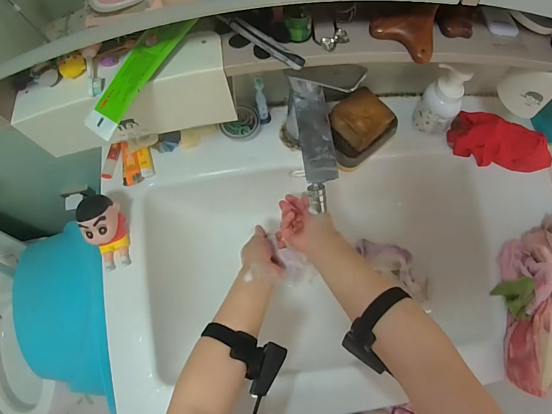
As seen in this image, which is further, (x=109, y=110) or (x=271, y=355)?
(x=271, y=355)

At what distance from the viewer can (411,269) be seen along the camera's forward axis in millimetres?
642

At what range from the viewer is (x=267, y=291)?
497mm

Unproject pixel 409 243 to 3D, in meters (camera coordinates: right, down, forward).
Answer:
(0.236, 0.060, 0.643)

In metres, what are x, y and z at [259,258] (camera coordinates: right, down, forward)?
(-0.023, 0.071, 0.521)

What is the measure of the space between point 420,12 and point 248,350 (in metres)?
0.409

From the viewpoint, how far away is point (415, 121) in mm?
593

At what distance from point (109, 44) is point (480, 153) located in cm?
56.5

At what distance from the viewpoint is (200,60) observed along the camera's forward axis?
32.5cm

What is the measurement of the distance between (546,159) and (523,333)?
0.319 m

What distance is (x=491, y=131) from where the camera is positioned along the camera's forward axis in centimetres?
54.2

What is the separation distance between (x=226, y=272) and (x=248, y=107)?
0.868 ft

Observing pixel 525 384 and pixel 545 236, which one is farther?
pixel 545 236

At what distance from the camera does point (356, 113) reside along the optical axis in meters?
0.532

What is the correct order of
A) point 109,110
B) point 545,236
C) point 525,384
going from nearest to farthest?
1. point 109,110
2. point 525,384
3. point 545,236

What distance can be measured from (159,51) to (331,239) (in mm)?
310

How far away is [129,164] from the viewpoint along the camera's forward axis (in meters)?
0.578

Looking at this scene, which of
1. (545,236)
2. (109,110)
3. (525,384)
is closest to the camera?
(109,110)

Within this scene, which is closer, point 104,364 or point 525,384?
point 525,384

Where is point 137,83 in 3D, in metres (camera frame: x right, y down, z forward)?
(-0.121, -0.112, 0.312)

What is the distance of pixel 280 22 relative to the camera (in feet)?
1.029

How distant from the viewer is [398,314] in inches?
15.44

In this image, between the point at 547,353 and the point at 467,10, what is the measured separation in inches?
18.12
